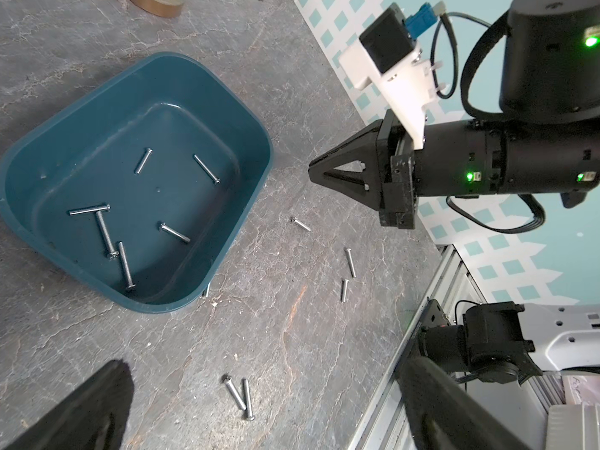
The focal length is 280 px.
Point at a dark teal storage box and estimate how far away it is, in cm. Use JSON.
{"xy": [164, 107], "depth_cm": 34.4}
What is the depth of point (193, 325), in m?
0.28
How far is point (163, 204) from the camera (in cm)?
30.3
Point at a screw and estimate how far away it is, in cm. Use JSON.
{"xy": [226, 378], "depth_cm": 27.9}
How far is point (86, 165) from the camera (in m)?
0.27
